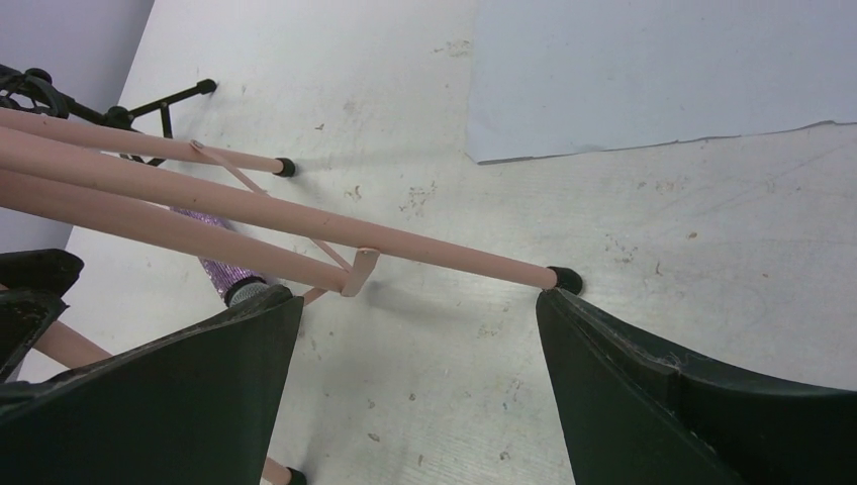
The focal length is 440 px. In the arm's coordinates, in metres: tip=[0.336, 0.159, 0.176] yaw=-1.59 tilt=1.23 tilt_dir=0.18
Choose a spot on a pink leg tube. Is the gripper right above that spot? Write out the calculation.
Pink leg tube: at (45, 159)
Going straight down, the gripper lands at: (542, 337)
Error right in the picture ≈ -0.110 m
Error up in the picture ≈ 0.046 m
Picture right, in the arm's axes = (cos(yaw), sin(yaw)) = (cos(-1.59), sin(-1.59)) = (-0.019, -1.000)
Picture up, in the arm's axes = (-sin(yaw), cos(yaw)) = (1.000, -0.019)
Move = error right · picture right + error up · picture up = -0.110 · (-0.019, -1.000) + 0.046 · (1.000, -0.019) = (0.048, 0.109) m
New position = tip + move = (0.336, 0.159) + (0.048, 0.109) = (0.384, 0.268) m
Length of the move = √(0.048² + 0.109²) = 0.119 m
Lined up (within 0.02 m)? 0.119 ≥ 0.02, so no
